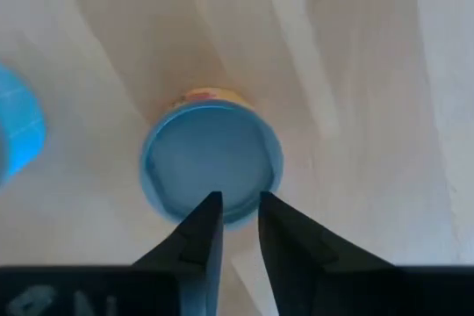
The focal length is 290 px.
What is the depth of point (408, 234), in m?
0.187
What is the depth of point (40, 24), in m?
0.131
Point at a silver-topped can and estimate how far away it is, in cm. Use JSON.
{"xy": [212, 162], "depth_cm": 14.4}
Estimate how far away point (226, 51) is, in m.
0.138
